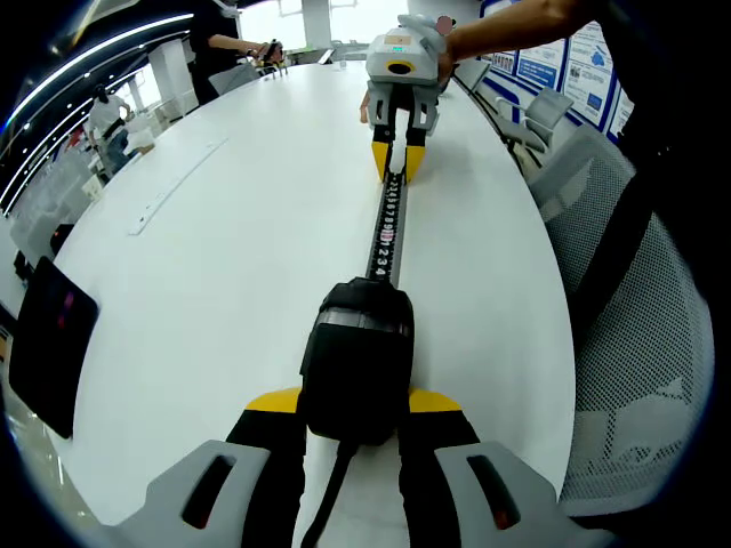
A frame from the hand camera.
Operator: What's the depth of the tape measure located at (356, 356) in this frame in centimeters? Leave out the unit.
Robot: 8
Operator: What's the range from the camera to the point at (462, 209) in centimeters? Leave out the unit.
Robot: 26
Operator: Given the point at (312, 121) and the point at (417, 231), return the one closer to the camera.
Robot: point at (417, 231)
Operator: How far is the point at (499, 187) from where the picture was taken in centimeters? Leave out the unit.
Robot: 29
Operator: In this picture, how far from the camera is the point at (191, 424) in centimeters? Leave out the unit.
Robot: 14
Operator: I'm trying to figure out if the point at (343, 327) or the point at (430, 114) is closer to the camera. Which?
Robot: point at (343, 327)
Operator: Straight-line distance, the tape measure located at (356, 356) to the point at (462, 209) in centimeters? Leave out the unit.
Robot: 24
